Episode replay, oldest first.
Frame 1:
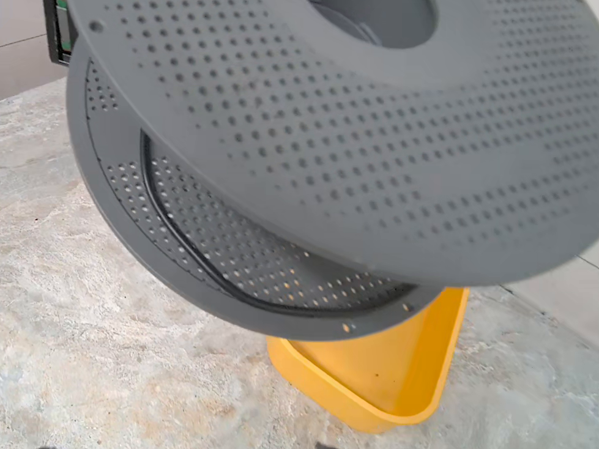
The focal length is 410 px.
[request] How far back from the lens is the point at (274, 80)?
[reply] 113 mm
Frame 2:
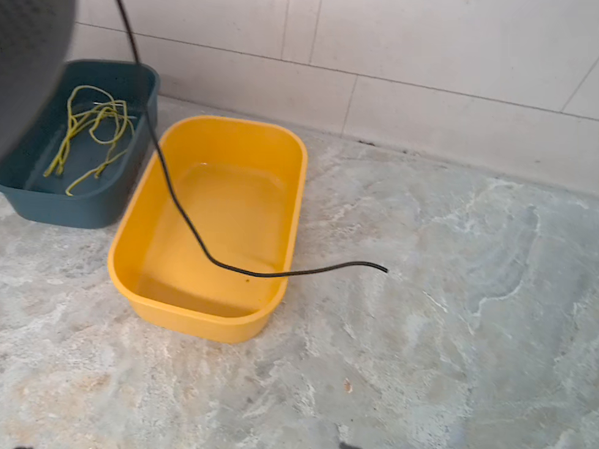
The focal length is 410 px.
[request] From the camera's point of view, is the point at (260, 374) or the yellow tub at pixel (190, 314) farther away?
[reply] The point at (260, 374)
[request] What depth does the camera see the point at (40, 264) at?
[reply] 401 mm
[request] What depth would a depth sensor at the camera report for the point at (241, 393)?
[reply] 363 mm
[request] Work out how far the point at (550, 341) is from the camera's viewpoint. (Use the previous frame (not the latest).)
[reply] 608 mm
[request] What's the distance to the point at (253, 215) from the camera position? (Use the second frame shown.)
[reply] 480 mm
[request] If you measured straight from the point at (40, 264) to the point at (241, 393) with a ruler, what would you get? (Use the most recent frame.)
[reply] 255 mm
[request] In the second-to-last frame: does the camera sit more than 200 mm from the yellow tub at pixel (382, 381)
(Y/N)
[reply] Y
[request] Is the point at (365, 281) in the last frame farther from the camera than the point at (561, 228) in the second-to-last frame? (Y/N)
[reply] Y
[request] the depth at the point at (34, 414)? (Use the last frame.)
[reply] 314 mm
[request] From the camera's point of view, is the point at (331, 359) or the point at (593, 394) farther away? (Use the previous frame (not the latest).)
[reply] The point at (593, 394)
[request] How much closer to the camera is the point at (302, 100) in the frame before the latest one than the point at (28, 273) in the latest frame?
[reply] 277 mm
